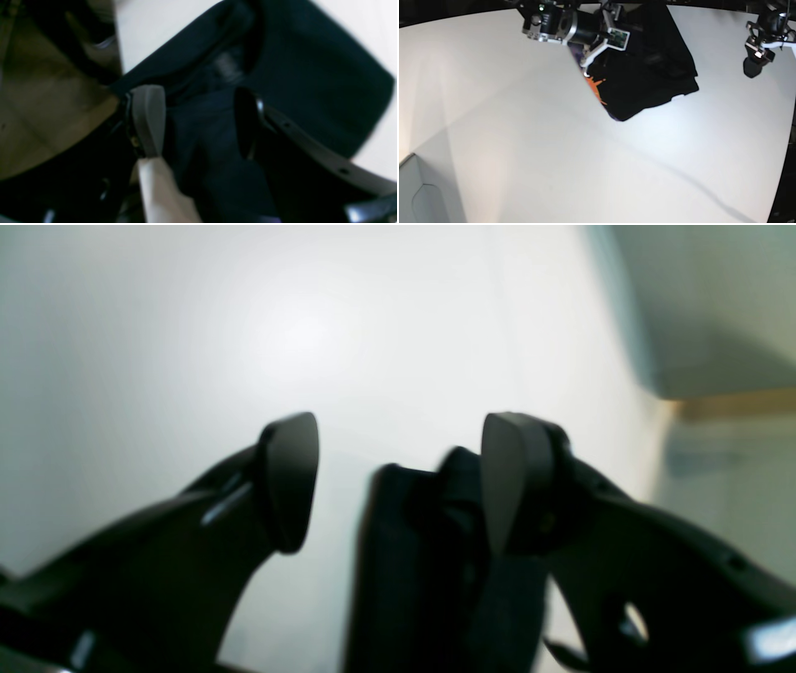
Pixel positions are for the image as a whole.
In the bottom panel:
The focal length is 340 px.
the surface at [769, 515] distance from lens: 0.688m
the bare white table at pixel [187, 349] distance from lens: 0.210m
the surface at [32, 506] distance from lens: 0.164m
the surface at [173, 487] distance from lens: 0.199m
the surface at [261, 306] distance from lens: 0.239m
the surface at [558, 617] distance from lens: 0.415m
